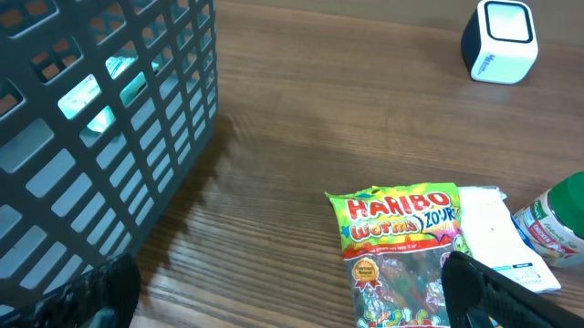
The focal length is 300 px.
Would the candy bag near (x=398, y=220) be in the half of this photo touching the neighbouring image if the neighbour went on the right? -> yes
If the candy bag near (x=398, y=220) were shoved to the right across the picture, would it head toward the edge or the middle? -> the edge
